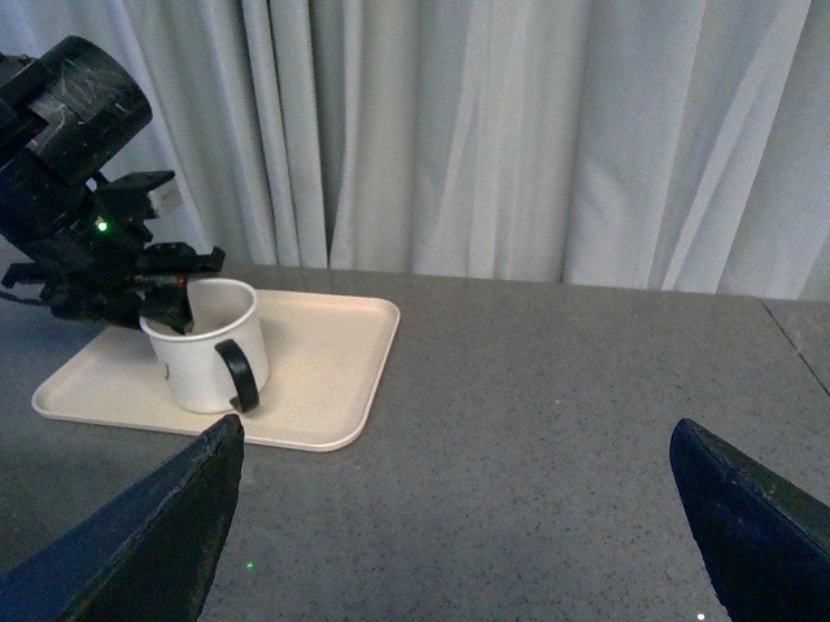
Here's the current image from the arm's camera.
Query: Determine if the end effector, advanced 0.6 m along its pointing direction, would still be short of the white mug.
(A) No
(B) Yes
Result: (A) No
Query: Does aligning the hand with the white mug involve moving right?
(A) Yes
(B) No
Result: (B) No
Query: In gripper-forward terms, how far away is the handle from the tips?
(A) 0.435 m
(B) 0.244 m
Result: (B) 0.244 m
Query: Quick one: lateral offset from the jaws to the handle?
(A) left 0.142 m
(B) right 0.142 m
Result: (A) left 0.142 m
